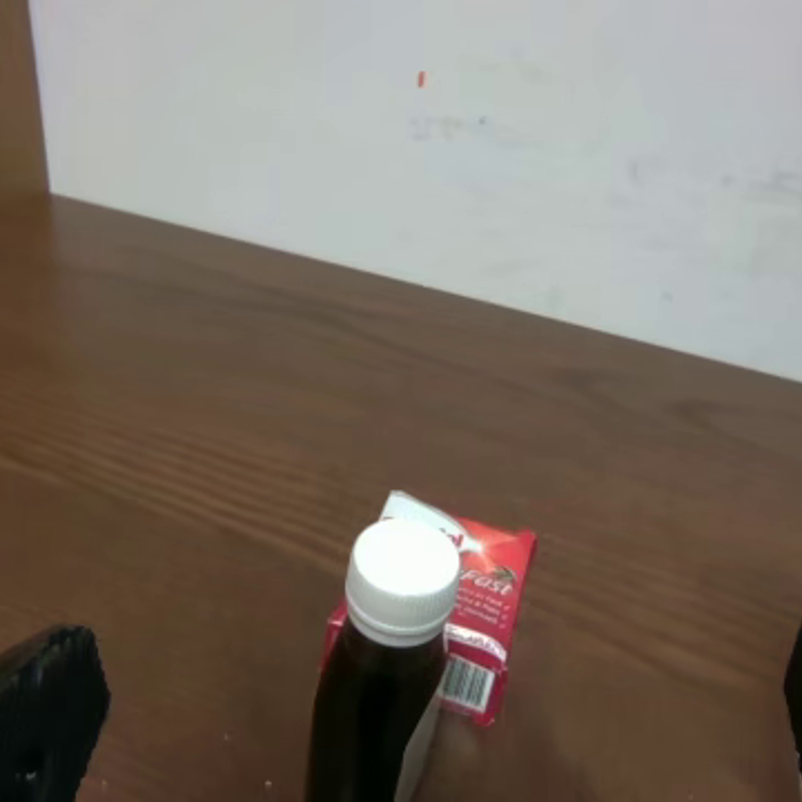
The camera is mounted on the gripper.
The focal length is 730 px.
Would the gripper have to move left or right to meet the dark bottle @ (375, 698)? left
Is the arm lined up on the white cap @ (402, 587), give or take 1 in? no
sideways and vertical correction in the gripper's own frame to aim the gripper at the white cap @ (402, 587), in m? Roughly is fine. left 0.01 m, down 0.05 m
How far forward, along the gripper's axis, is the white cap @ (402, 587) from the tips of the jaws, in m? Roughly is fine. 0.07 m
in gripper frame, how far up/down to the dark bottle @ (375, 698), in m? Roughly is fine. down 0.09 m
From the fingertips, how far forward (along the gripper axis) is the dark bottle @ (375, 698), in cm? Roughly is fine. 7 cm
